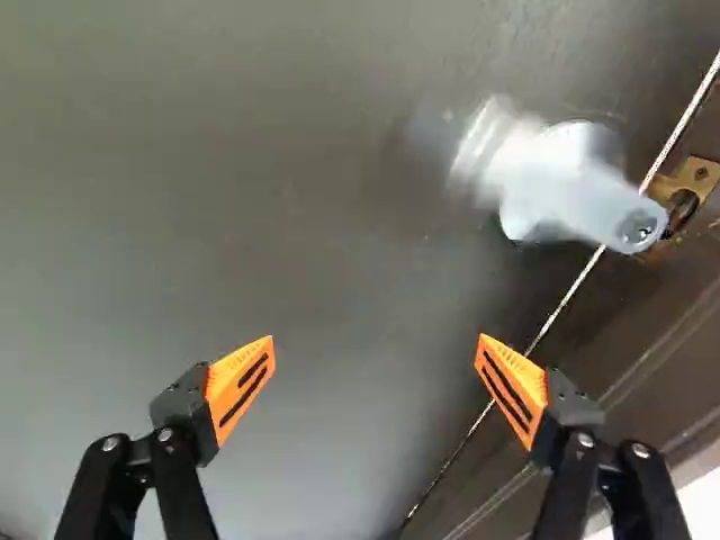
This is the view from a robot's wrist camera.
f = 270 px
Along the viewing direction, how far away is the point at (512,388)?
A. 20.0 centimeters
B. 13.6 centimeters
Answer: B. 13.6 centimeters
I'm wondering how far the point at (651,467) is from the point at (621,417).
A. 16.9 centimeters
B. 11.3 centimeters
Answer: B. 11.3 centimeters
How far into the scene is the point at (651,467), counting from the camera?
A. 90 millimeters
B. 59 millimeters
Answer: A. 90 millimeters
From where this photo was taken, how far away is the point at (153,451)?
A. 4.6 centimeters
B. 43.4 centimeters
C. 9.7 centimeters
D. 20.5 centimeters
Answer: C. 9.7 centimeters
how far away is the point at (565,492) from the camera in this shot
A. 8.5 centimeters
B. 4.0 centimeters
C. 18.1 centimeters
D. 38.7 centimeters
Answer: A. 8.5 centimeters
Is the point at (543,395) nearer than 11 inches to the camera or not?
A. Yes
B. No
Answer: A. Yes
